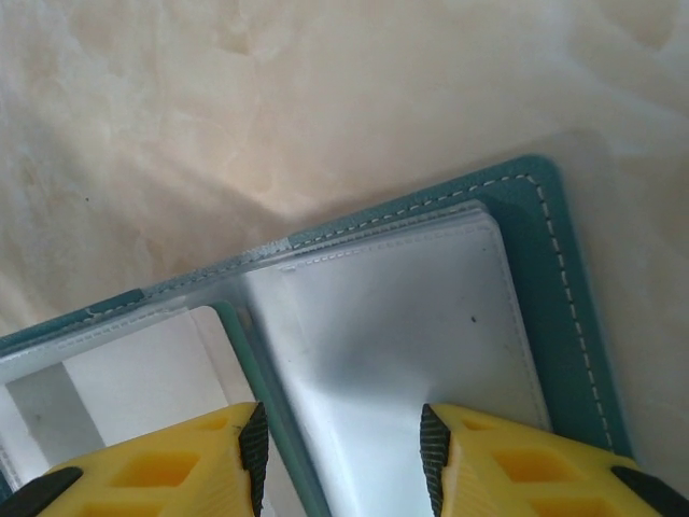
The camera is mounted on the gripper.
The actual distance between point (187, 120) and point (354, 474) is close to 10.8 centimetres.
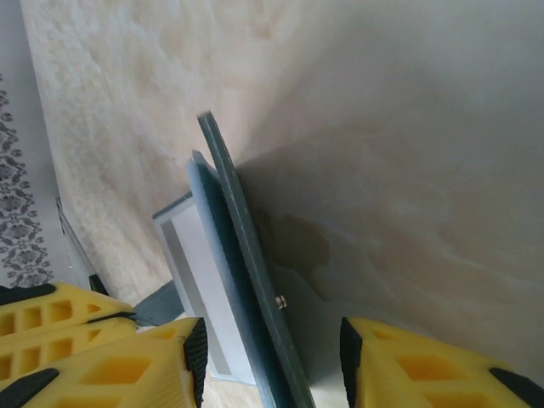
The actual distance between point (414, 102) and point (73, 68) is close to 33.2 centimetres.
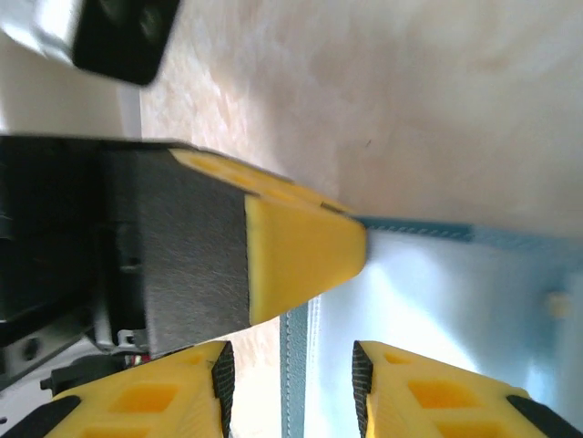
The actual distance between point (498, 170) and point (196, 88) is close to 25.5 centimetres.
